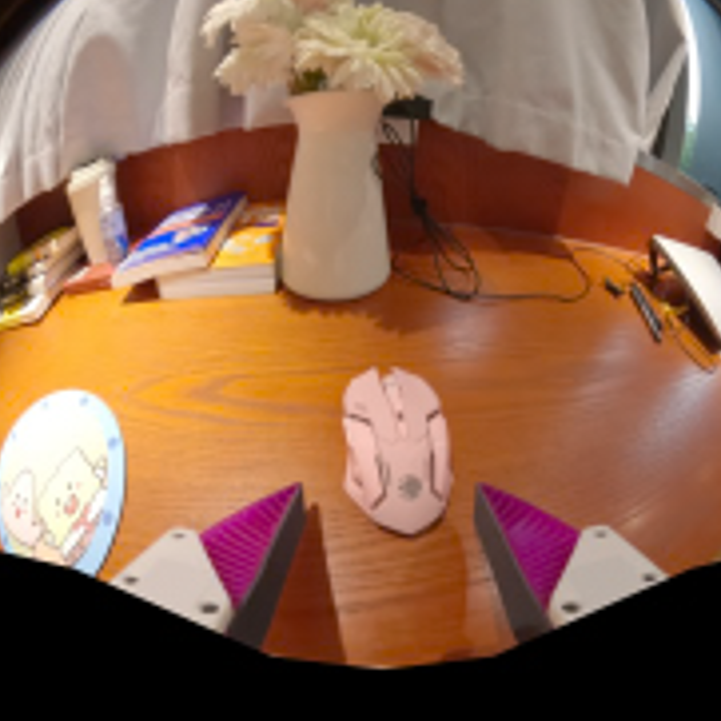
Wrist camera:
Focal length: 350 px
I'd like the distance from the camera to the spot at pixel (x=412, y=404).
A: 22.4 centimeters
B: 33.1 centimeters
A
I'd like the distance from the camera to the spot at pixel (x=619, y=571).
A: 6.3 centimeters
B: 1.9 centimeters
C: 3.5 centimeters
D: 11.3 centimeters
A
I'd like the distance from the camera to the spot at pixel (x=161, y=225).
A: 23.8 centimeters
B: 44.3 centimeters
B
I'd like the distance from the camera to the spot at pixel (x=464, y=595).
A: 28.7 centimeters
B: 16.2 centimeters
B
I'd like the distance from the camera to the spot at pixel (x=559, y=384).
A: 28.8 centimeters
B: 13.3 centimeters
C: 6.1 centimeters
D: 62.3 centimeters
A
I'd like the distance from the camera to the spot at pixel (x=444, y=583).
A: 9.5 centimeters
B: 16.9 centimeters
B
